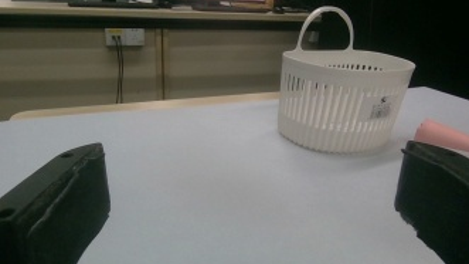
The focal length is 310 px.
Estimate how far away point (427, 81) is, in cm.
112.6
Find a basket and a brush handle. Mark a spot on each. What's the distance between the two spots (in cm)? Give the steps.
Basket: at (337, 107), depth: about 33.0 cm
Brush handle: at (452, 138), depth: about 35.5 cm
Difference in the image plane: about 14.8 cm
Depth difference = 35.5 - 33.0 = 2.5 cm
Distance = sqrt(difference in the image plane^2 + depth difference^2) = sqrt(14.8^2 + 2.5^2) = 15.0 cm
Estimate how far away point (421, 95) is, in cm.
58.0
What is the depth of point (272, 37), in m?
1.671
